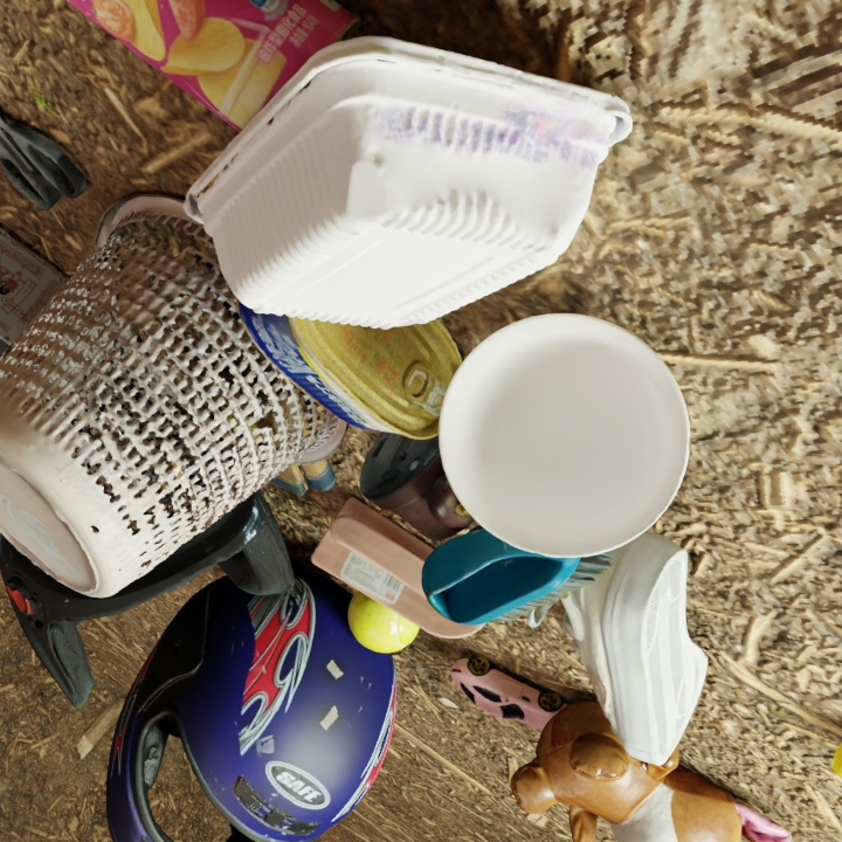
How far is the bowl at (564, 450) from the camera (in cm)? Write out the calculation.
Endpoints: (438, 435), (690, 435)
Actual span: about 12.8 cm
Span in pixels = 690 - 438 = 252 px
Focal length: about 1070 px
Depth = focal length * actual span / span in pixels = 1070 * 12.8 / 252 = 54.3 cm
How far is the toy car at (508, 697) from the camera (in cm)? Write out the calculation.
Endpoints: (451, 666), (553, 716)
Actual span: about 10.5 cm
Span in pixels = sqrt((553 - 451)^2 + (716 - 666)^2) = 114 px
Depth = focal length * actual span / span in pixels = 1070 * 10.5 / 114 = 98.6 cm
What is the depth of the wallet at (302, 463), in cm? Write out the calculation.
Endpoints: (242, 352), (324, 491)
Actual span: about 12.5 cm
Span in pixels = sqrt((324 - 242)^2 + (491 - 352)^2) = 161 px
Depth = focal length * actual span / span in pixels = 1070 * 12.5 / 161 = 83.1 cm
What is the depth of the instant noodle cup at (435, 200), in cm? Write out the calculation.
Endpoints: (190, 189), (594, 186)
Actual span: about 17.1 cm
Span in pixels = sqrt((594 - 190)^2 + (189 - 186)^2) = 404 px
Depth = focal length * actual span / span in pixels = 1070 * 17.1 / 404 = 45.3 cm
